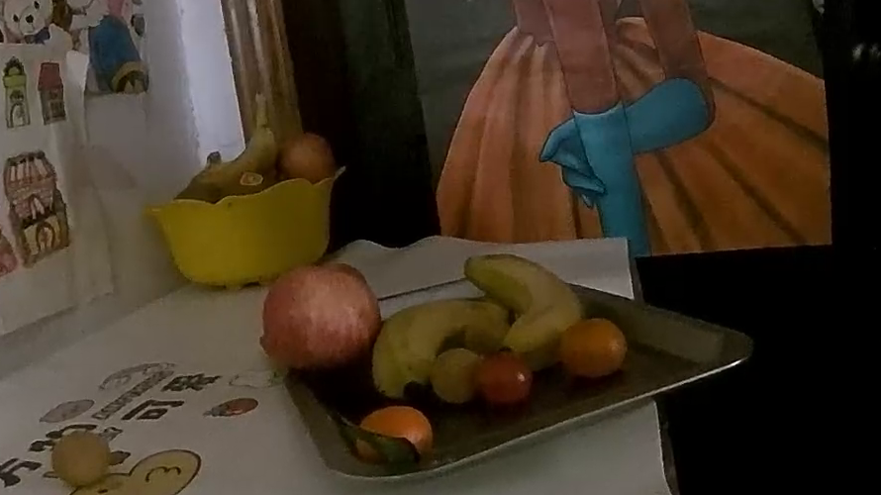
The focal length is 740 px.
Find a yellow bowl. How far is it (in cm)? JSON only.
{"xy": [237, 241], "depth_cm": 71.5}
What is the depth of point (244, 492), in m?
0.315
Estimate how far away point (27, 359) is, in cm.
60.3
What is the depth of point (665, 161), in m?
0.942
